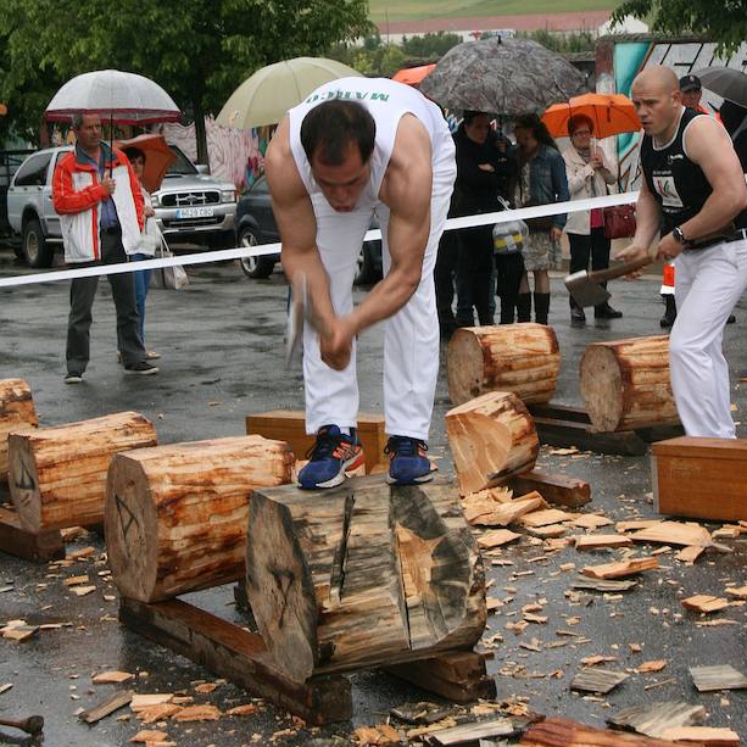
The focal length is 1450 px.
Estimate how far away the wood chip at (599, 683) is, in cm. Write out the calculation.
Edge pixels: (572, 679), (622, 684)
Physical size ≈ 16.5 cm
Apparent size = √((622 - 572)² + (684 - 679)²) = 50 px
Distance from the camera = focal length · physical size / apparent size = 1450 · 16.5 / 50 = 478.5 cm
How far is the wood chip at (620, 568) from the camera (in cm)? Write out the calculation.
Edge pixels: (581, 574), (658, 562)
Physical size ≈ 31.6 cm
Apparent size = √((658 - 581)² + (574 - 562)²) = 78 px
Distance from the camera = focal length · physical size / apparent size = 1450 · 31.6 / 78 = 587.4 cm
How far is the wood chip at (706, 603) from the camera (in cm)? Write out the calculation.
Edge pixels: (681, 604), (730, 604)
Physical size ≈ 18.3 cm
Apparent size = 730 - 681 = 49 px
Distance from the camera = focal length · physical size / apparent size = 1450 · 18.3 / 49 = 541.5 cm
